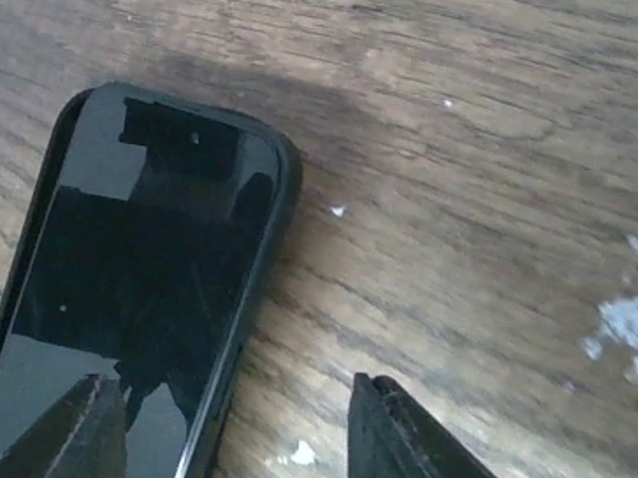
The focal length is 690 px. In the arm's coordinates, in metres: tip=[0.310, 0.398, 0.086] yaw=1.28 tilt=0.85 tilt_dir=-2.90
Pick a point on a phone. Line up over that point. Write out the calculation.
Phone: at (167, 195)
Spot straight below the gripper: (387, 394)
Gap right in the image ≈ -0.043 m
Gap up in the image ≈ 0.045 m
Image right, in the arm's axes = (cos(yaw), sin(yaw)) = (cos(1.28), sin(1.28)) = (0.287, 0.958)
Image up, in the arm's axes = (-sin(yaw), cos(yaw)) = (-0.958, 0.287)
Move = gap right × image right + gap up × image up = -0.043 × (0.287, 0.958) + 0.045 × (-0.958, 0.287) = (-0.055, -0.028) m
Target = tip + move = (0.310, 0.398) + (-0.055, -0.028) = (0.255, 0.370) m
Distance to move = √((-0.055)² + (-0.028)²) = 0.062 m
Already lined up (within 0.02 m)? 0.062 ≥ 0.02, so no
